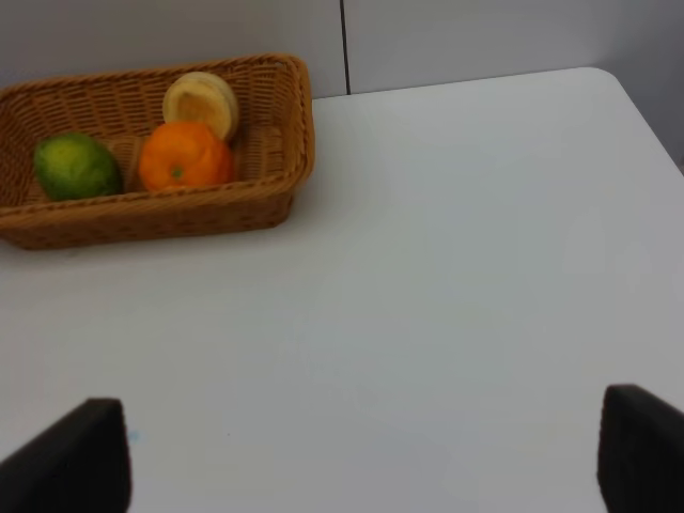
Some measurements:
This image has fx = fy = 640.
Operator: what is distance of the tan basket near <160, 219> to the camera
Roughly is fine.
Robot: 50 cm
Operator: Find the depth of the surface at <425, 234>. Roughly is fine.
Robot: 51 cm
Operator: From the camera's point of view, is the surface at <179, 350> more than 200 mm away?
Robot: Yes
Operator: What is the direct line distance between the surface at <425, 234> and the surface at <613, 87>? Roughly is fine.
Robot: 27 cm
